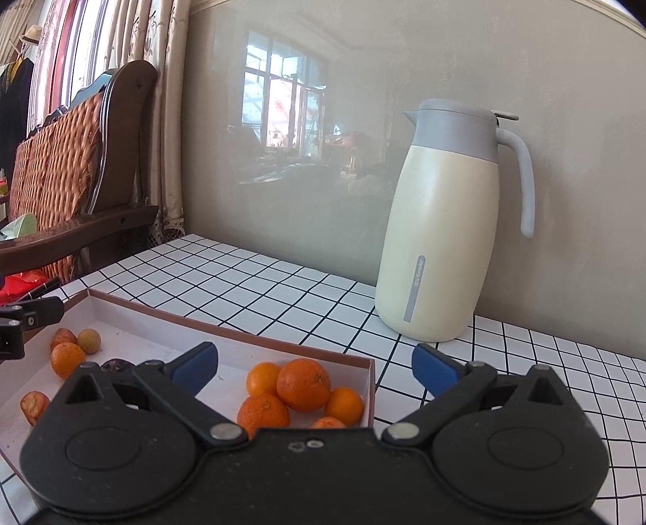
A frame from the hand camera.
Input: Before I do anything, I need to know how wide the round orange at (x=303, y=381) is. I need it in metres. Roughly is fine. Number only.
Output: 0.04
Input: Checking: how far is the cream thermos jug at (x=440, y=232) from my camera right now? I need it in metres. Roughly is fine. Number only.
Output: 0.29
